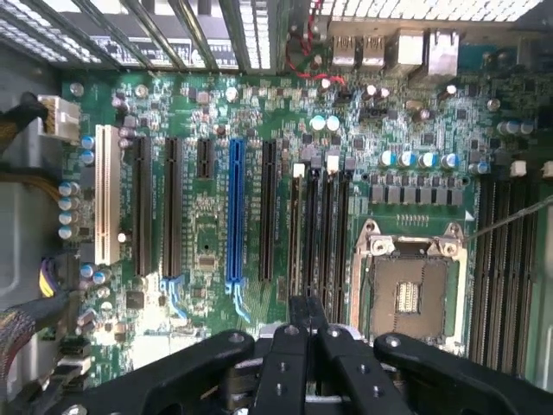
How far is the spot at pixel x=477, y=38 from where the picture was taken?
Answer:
approximately 19.7 centimetres
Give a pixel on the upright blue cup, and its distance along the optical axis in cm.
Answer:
no upright blue cup visible
